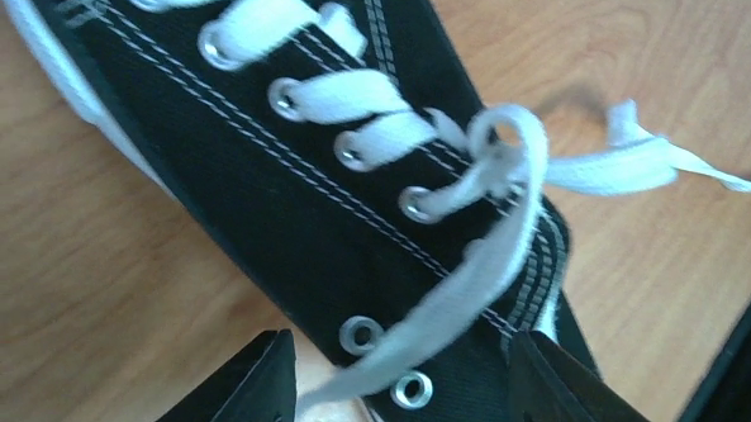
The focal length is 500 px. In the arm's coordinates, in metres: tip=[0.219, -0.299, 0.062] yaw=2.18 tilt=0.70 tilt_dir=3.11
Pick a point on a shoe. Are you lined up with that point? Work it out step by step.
Shoe: at (243, 29)
Going straight down, the gripper lands at: (381, 350)
Error right in the image ≈ -0.032 m
Error up in the image ≈ 0.063 m
Image right, in the arm's axes = (cos(yaw), sin(yaw)) = (cos(2.18), sin(2.18)) = (-0.572, 0.820)
Image up, in the arm's axes = (-sin(yaw), cos(yaw)) = (-0.820, -0.572)
Move = error right × image right + error up × image up = -0.032 × (-0.572, 0.820) + 0.063 × (-0.820, -0.572) = (-0.033, -0.062) m
Target = tip + move = (0.219, -0.299) + (-0.033, -0.062) = (0.186, -0.361) m
Length of the move = √((-0.033)² + (-0.062)²) = 0.070 m
Lined up (within 0.02 m)? 0.070 ≥ 0.02, so no
